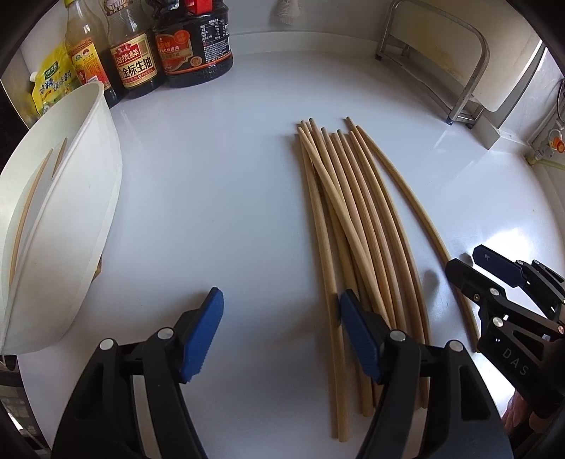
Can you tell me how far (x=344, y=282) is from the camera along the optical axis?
0.419ft

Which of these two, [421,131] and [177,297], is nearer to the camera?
[177,297]

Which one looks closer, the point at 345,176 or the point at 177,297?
the point at 177,297

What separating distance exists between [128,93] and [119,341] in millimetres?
326

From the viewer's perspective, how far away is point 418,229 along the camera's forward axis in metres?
0.145

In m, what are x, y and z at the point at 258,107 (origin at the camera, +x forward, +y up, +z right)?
(0.192, 0.131, -0.024)

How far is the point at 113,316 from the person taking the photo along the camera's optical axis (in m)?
0.111

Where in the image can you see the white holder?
(81,197)

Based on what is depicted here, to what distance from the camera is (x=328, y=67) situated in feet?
0.798

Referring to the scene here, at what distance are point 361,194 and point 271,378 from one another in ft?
0.448

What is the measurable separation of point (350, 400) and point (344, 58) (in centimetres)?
44.5

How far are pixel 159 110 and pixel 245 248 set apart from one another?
21.0cm

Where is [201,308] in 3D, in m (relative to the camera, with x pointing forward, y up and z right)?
(0.094, -0.034, -0.038)

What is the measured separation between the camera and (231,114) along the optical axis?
0.187m

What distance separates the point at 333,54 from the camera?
0.272 metres

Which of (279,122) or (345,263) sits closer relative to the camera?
(345,263)

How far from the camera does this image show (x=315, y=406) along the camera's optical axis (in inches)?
3.87

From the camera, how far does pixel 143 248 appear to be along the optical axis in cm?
13.2
